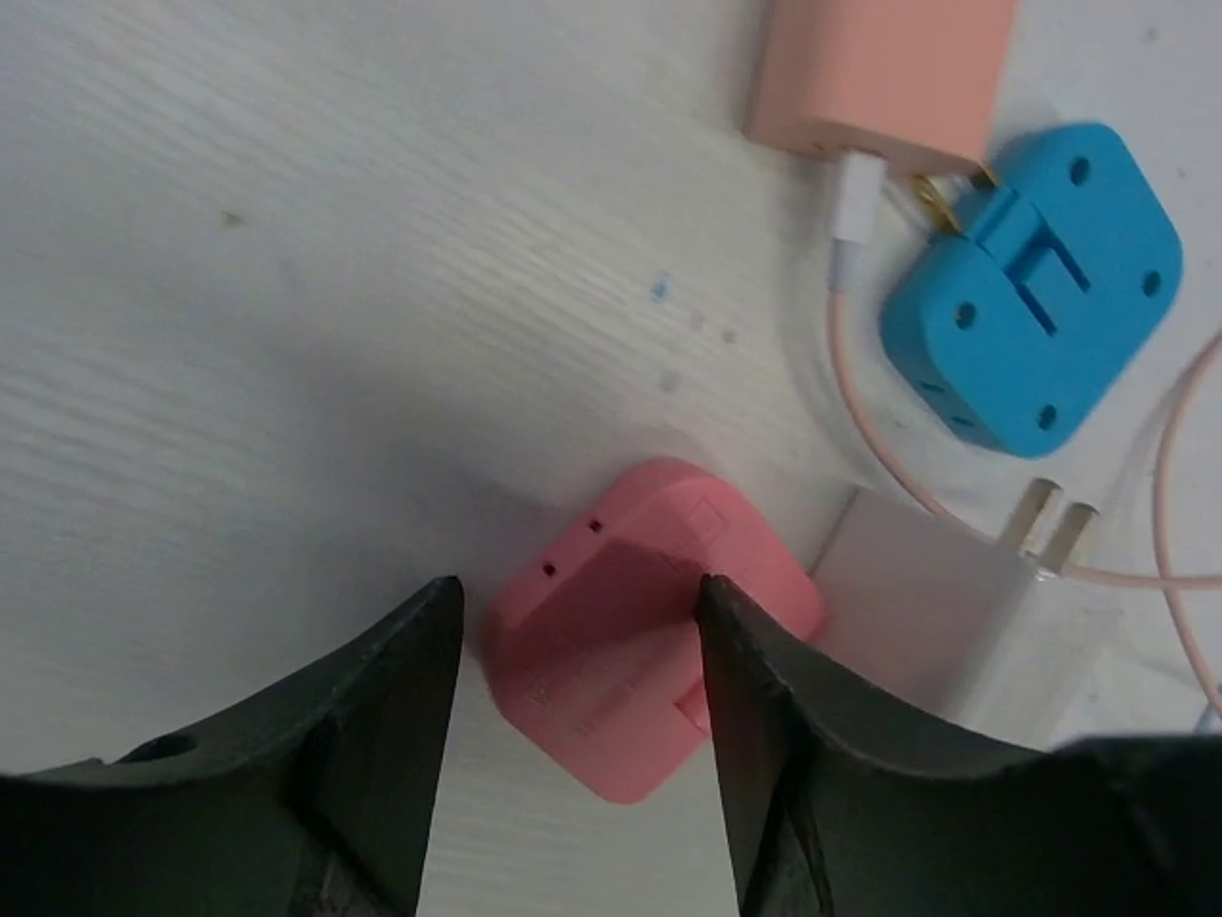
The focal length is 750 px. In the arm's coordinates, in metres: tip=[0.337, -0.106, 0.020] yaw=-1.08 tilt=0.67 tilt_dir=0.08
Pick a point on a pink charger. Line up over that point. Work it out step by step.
Pink charger: at (592, 640)
Going straight down, the gripper lands at: (582, 587)
Error right in the picture ~ 0.001 m
Error up in the picture ~ -0.009 m
Picture right, in the arm's axes = (cos(yaw), sin(yaw)) = (cos(-1.08), sin(-1.08)) = (0.471, -0.882)
Picture up, in the arm's axes = (-sin(yaw), cos(yaw)) = (0.882, 0.471)
Move = error right * picture right + error up * picture up = 0.001 * (0.471, -0.882) + (-0.009) * (0.882, 0.471) = (-0.007, -0.005) m
New position = tip + move = (0.337, -0.106) + (-0.007, -0.005) = (0.330, -0.111) m
Length of the move = sqrt((-0.007)**2 + (-0.005)**2) = 0.009 m
Lined up before the move (within 0.02 m)? 0.009 < 0.02, so yes
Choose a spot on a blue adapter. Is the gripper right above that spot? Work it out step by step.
Blue adapter: at (1028, 306)
Going straight down, the gripper lands at: (582, 587)
Error right in the picture ~ 0.100 m
Error up in the picture ~ 0.054 m
Picture right, in the arm's axes = (cos(yaw), sin(yaw)) = (cos(-1.08), sin(-1.08)) = (0.471, -0.882)
Picture up, in the arm's axes = (-sin(yaw), cos(yaw)) = (0.882, 0.471)
Move = error right * picture right + error up * picture up = 0.100 * (0.471, -0.882) + 0.054 * (0.882, 0.471) = (0.095, -0.063) m
New position = tip + move = (0.337, -0.106) + (0.095, -0.063) = (0.432, -0.169) m
Length of the move = sqrt(0.095**2 + (-0.063)**2) = 0.114 m
Lined up (within 0.02 m)? 0.114 >= 0.02, so no
